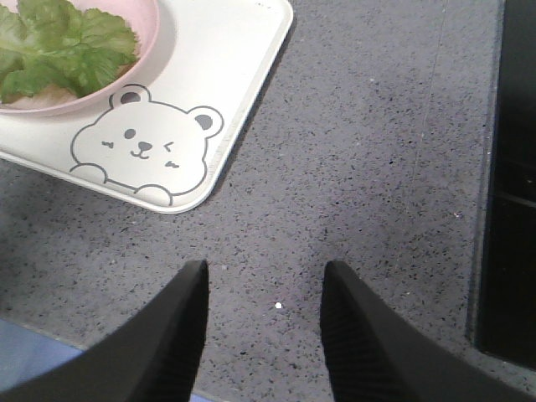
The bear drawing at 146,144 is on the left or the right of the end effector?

The bear drawing at 146,144? left.

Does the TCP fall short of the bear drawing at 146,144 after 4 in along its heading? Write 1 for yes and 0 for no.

1

